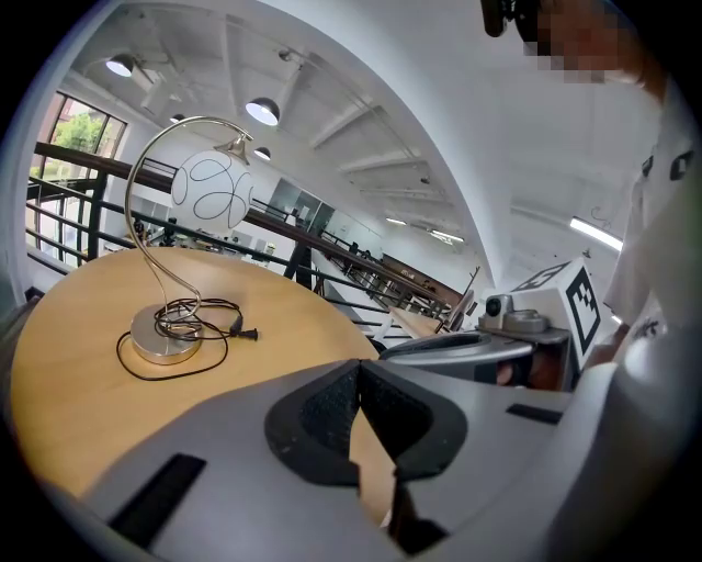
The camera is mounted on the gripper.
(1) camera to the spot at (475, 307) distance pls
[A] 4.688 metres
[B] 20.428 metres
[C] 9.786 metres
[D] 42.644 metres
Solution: A
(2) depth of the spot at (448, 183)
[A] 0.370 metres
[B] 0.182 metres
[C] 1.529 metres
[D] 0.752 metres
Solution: C
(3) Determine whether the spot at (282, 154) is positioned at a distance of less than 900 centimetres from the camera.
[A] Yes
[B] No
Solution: A
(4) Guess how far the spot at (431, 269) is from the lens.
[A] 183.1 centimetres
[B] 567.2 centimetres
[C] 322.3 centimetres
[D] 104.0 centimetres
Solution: B
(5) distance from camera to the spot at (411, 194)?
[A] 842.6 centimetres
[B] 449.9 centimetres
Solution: B
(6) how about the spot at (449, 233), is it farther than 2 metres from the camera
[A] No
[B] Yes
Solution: B
